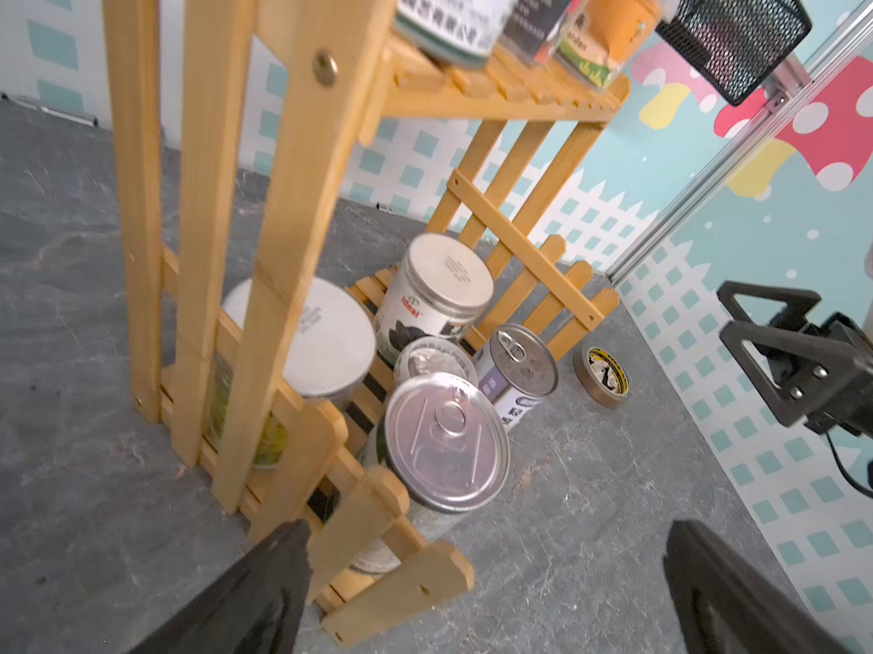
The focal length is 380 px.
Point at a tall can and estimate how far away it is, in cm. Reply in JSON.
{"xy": [438, 294], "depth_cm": 30.6}
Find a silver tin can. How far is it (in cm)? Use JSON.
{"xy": [438, 438], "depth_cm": 20.6}
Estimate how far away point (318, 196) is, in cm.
10.3
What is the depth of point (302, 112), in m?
0.095
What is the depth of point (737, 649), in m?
0.079
